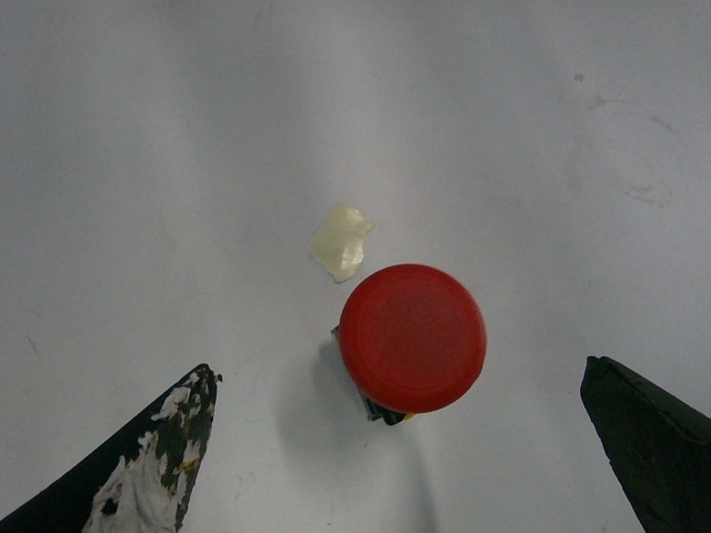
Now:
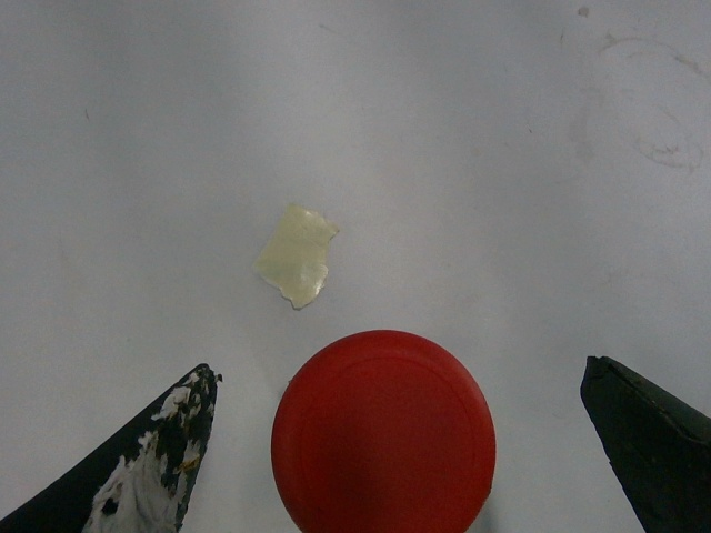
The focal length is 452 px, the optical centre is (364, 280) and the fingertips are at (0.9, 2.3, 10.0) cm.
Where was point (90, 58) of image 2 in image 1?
[193, 83]
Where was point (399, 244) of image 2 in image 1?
[421, 241]
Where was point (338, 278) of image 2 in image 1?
[371, 262]
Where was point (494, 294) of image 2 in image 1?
[494, 287]
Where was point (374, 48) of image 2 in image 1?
[411, 92]
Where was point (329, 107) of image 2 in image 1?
[373, 133]
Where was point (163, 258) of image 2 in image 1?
[238, 237]
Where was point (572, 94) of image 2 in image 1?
[566, 139]
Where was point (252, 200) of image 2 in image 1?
[309, 198]
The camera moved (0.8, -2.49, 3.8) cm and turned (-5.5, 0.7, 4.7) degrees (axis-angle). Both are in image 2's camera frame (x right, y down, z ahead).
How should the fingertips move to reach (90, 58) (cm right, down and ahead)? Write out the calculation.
In image 1: (193, 83)
Lens distortion: small
Corrected for the turn = (193, 83) rotated by (5.5, -0.7, -4.7) degrees = (160, 44)
Shift in x = 160 - 90 = 70 px
Pixels from centre = 160 - 364 = -204 px
Depth = (focal length * move right - pixels from centre * move ahead) / shift = (452 * 0.8 - (-204) * 3.8) / 70 = (361.6 - (-775.2)) / 70 = 1136.8 / 70 = 16.2 cm
Right of the camera: about -9.9 cm
Down from the camera: about -8.1 cm
From the fingertips = (right, down, depth) - fingertips = (-9.9, -8.1, 16.2) - (0.9, 2.3, 10.0) = (-10.8, -10.4, 6.2) cm
Is that point where the fingertips would close? no
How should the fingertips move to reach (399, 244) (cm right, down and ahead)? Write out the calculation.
In image 1: (421, 241)
Lens distortion: small
Corrected for the turn = (421, 241) rotated by (5.5, -0.7, -4.7) degrees = (411, 193)
Shift in y = 193 - 244 = -51 px
Pixels from centre = 193 - 280 = -87 px
Depth = (focal length * move down - pixels from centre * move ahead) / shift = (452 * (-2.49) - (-87) * 3.8) / (-51) = (-1125.48 - (-330.6)) / (-51) = -794.88 / (-51) = 15.6 cm
Right of the camera = (x - centre x) * depth / focal length = (399 - 364) * 15.6 / 452 = 1.2 cm
Down from the camera = (y - centre y) * depth / focal length = (244 - 280) * 15.6 / 452 = -1.2 cm
From the fingertips = (right, down, depth) - fingertips = (1.2, -1.2, 15.6) - (0.9, 2.3, 10.0) = (0.3, -3.5, 5.6) cm
Is that point where the fingertips would close? no
